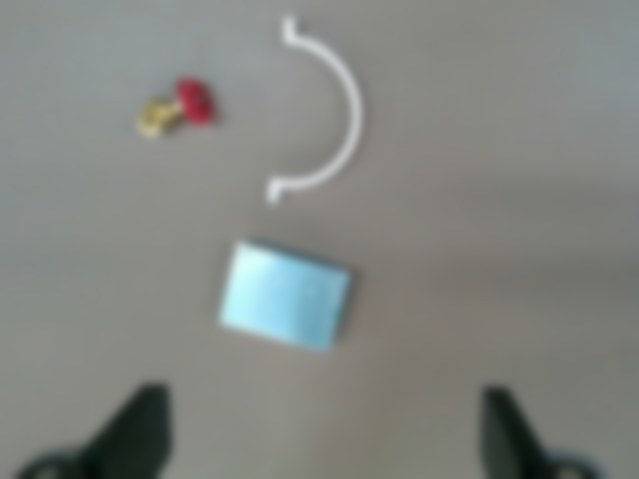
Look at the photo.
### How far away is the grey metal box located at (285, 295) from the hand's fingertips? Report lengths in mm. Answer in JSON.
{"estimate_mm": 438}

